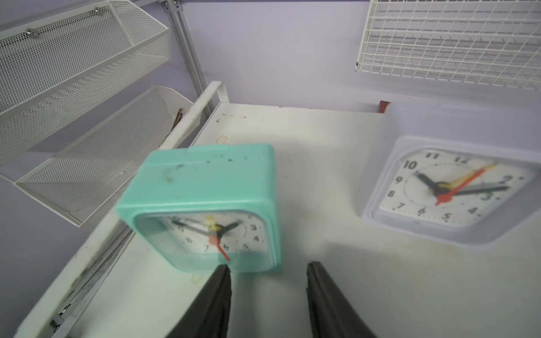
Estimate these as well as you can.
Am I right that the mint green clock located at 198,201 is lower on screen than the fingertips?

no

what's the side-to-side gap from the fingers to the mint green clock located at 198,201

left: 2.4cm

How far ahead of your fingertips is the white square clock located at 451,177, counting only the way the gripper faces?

about 1.2cm

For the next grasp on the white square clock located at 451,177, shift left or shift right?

right

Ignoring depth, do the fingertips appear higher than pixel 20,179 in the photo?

no

